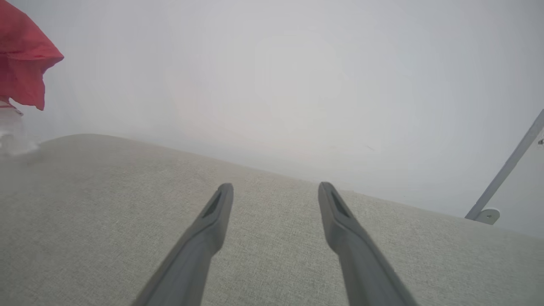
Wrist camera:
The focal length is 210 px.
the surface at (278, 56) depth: 41.3cm
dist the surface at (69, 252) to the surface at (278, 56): 42.5cm
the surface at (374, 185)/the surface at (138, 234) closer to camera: the surface at (138, 234)
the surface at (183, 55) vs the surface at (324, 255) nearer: the surface at (324, 255)
